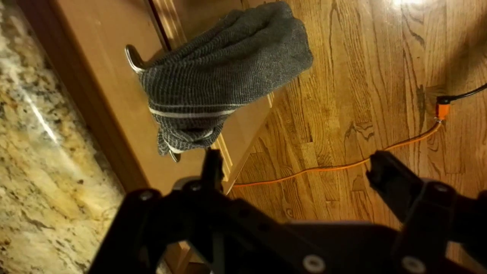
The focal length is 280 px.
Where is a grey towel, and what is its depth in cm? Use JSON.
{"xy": [247, 56], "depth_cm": 37.1}
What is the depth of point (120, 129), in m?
0.245
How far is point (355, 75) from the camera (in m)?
0.984
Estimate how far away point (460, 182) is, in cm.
104.8
